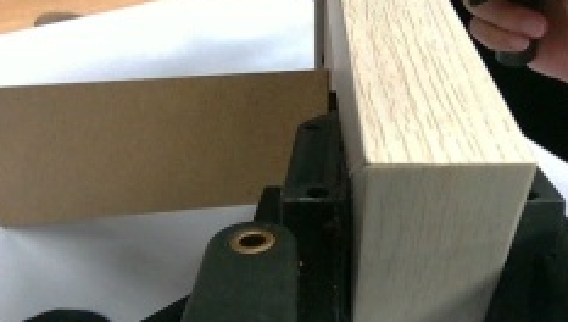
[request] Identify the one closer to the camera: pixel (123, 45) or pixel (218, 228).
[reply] pixel (218, 228)
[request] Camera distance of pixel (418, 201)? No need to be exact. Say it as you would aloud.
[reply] seven centimetres
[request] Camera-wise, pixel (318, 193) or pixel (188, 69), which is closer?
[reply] pixel (318, 193)
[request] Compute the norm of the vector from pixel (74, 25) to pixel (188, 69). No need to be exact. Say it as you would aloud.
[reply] eight centimetres
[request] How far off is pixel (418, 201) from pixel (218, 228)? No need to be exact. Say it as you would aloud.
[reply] twenty-three centimetres
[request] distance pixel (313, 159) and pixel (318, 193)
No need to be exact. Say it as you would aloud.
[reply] one centimetre
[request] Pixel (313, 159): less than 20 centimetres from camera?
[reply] yes
